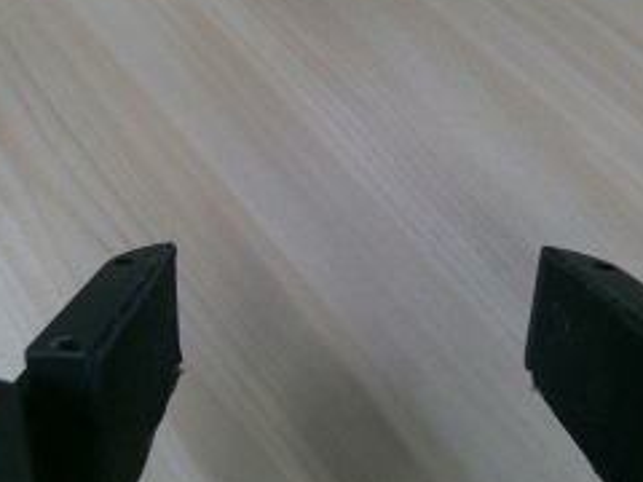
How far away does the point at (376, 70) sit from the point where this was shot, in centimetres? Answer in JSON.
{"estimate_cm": 16.6}
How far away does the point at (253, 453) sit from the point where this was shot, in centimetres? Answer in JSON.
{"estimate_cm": 13.4}
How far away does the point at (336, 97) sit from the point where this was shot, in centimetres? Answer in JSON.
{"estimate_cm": 16.3}
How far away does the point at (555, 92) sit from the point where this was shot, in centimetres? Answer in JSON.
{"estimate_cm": 16.8}
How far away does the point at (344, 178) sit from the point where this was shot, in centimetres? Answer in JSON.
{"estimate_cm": 15.6}
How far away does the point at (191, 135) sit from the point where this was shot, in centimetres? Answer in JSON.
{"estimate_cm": 15.7}
